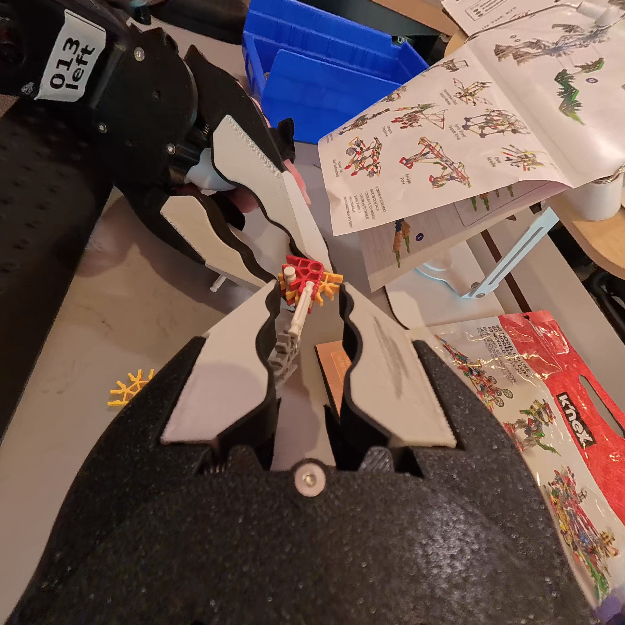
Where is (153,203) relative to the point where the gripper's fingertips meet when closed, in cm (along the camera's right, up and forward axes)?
(-9.8, 5.2, 0.8)

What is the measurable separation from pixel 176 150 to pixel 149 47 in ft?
0.15

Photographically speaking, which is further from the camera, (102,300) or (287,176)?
(102,300)

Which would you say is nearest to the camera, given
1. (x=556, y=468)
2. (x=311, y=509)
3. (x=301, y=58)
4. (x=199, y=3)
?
(x=311, y=509)

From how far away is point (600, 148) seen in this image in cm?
15.3

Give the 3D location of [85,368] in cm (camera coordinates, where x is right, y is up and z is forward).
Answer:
(-16.1, -4.0, 18.6)

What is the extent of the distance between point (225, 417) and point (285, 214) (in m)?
0.12

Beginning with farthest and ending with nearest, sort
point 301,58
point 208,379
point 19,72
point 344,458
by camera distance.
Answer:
point 301,58
point 344,458
point 19,72
point 208,379

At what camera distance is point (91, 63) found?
13.2cm

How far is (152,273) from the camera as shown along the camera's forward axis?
9.25 inches

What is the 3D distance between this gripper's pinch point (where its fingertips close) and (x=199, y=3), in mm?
632

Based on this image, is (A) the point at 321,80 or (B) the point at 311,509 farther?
(A) the point at 321,80

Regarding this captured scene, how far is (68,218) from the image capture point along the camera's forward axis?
0.22m

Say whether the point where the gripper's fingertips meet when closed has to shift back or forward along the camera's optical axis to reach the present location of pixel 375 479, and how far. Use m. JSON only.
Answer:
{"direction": "back", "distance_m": 0.101}

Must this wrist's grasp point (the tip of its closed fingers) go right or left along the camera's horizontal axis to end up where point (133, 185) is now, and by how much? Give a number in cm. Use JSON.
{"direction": "left", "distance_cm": 10.9}

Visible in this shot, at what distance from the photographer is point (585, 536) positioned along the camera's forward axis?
0.725 feet

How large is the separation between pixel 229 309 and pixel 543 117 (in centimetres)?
27.0

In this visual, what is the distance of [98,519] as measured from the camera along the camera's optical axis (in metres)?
0.05

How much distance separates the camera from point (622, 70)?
0.582 feet

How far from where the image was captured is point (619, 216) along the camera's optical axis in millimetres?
155

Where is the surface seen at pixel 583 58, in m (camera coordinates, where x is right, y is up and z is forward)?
(0.195, 0.182, 0.188)

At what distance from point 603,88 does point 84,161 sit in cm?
41.7

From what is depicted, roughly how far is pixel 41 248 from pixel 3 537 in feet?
0.60

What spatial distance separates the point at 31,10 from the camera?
9.2 centimetres

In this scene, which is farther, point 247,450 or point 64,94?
point 64,94

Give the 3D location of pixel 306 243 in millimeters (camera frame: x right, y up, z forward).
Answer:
(-3, 40, 152)

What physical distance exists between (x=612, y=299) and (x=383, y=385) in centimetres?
152.9
